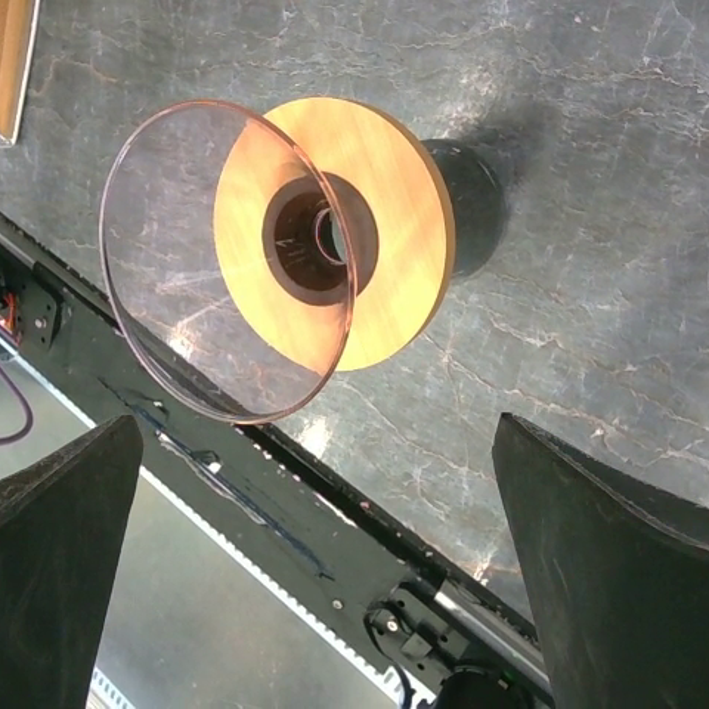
From the hand's current position, the round wooden collar seen at (367, 154) is to the right.
Only counting the approach direction, the round wooden collar seen at (367, 154) is forward of the fingertip plane by 14.6 centimeters.
